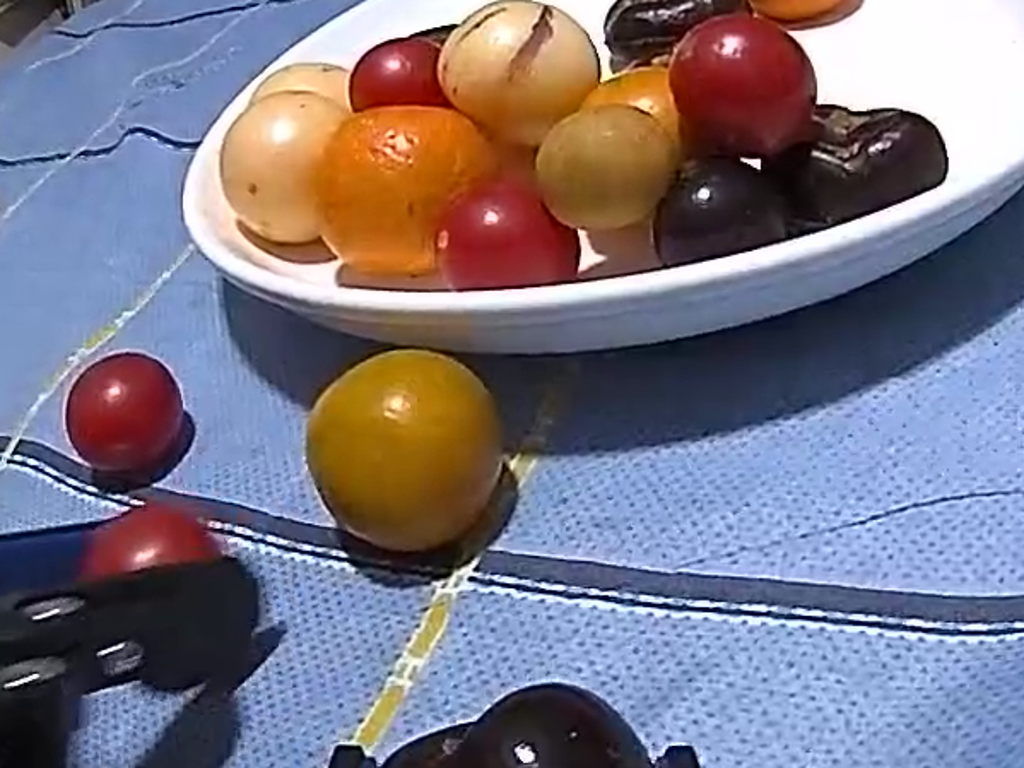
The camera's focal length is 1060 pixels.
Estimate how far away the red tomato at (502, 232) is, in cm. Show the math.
Real size ≈ 2.8 cm
Edges: (437, 238), (567, 227)
Size in pixels = sqrt((567 - 437)^2 + (238 - 227)^2) = 130 px
Distance from the camera = focal length * real size / size in pixels = 1060 * 2.8 / 130 = 22.8 cm
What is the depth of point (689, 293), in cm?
17.9
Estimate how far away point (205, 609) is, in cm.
17.2
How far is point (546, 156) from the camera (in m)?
0.206
